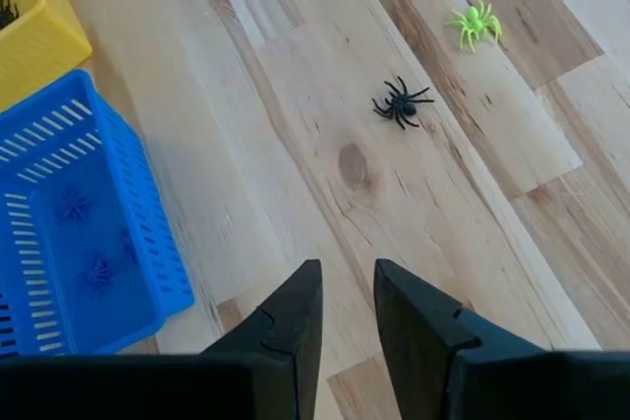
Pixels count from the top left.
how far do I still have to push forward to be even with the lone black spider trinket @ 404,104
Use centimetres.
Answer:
14 cm
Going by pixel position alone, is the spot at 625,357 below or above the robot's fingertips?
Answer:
Below
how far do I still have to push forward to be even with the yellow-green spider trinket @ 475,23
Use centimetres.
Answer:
16 cm
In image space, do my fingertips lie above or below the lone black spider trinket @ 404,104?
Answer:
Below
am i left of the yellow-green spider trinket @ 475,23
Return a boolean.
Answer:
True
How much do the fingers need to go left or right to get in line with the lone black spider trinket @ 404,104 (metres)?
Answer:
0.04 m to the right
